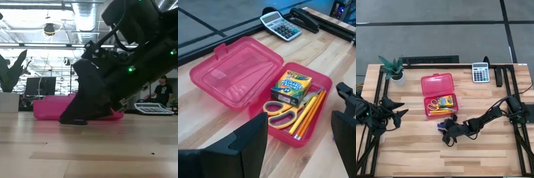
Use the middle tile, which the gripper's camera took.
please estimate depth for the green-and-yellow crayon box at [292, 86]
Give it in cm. 38.5 centimetres.
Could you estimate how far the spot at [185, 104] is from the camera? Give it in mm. 372 millimetres.
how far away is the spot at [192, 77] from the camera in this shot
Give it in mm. 346 millimetres.
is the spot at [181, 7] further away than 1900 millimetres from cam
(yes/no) Yes.
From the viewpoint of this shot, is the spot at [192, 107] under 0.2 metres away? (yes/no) No.
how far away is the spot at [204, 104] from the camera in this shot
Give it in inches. 14.8 inches.
